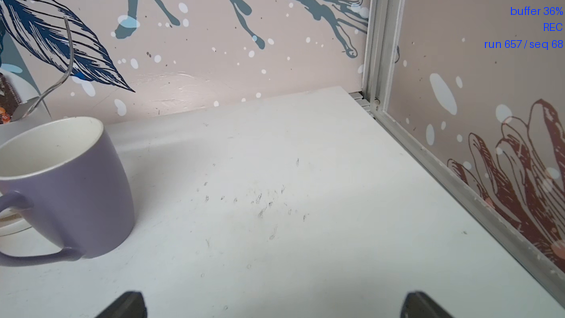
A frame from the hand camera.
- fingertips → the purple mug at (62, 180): 19.1 centimetres
